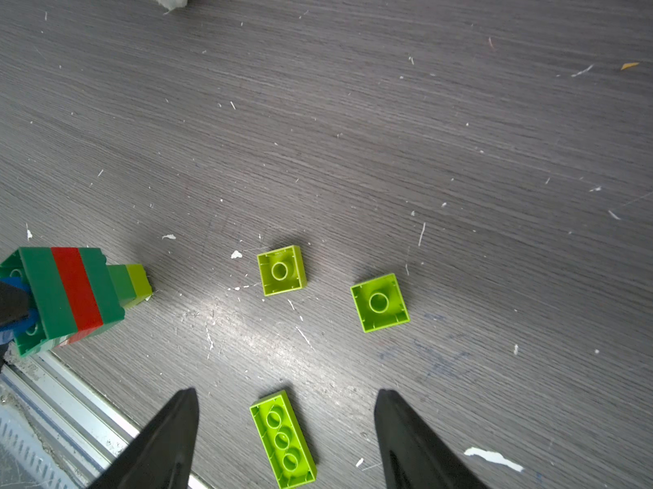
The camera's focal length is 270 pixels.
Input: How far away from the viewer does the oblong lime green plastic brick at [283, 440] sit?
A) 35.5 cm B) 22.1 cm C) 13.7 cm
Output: B
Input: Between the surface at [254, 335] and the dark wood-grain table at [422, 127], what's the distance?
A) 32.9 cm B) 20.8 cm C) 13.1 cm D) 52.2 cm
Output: B
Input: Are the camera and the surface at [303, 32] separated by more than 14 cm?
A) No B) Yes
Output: B
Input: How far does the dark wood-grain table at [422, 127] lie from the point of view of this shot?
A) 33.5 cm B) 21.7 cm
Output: B
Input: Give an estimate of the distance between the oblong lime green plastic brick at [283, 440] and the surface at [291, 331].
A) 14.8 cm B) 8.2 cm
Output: B
